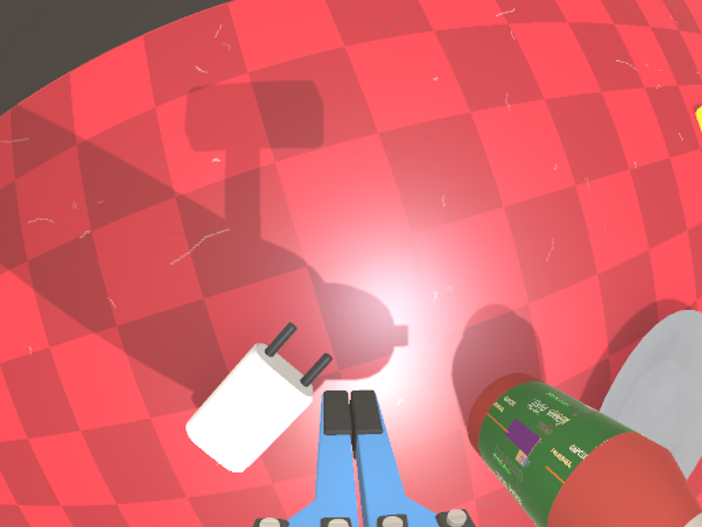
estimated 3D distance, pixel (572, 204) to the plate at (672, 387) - 146 mm
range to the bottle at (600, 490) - 77 mm
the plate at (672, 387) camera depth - 177 mm
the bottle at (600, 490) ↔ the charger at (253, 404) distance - 123 mm
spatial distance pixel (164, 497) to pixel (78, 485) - 58 mm
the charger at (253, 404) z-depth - 134 mm
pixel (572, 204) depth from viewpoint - 173 mm
